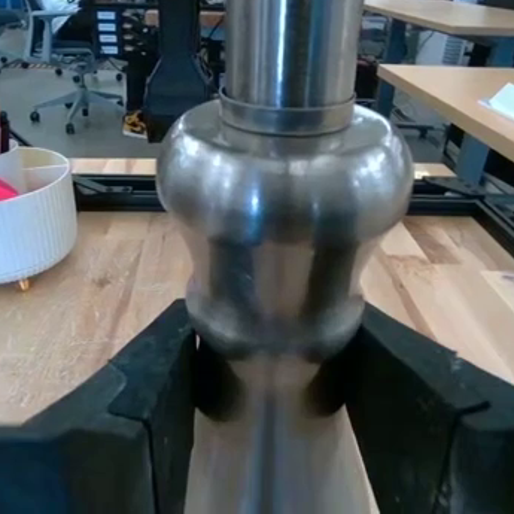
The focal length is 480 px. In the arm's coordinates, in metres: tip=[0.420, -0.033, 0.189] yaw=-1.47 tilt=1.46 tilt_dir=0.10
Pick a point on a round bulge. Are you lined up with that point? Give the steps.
Round bulge: at (283, 201)
Where the gripper would land if lowered straight down: below the image
Gap right in the image ~ -0.004 m
Gap up in the image ~ -0.028 m, ignoring height (the point only appears above the landing spot because of the viewpoint)
Image right, in the arm's axes = (cos(yaw), sin(yaw)) = (cos(-1.47), sin(-1.47)) = (0.101, -0.995)
Image up, in the arm's axes = (-sin(yaw), cos(yaw)) = (0.995, 0.101)
Move = gap right * image right + gap up * image up = -0.004 * (0.101, -0.995) + (-0.028) * (0.995, 0.101) = (-0.028, 0.001) m
Goal = tip + move = (0.420, -0.033) + (-0.028, 0.001) = (0.392, -0.032) m
Distance to move = sqrt((-0.028)**2 + 0.001**2) = 0.028 m
Lined up (within 0.02 m)? 0.028 >= 0.02, so no
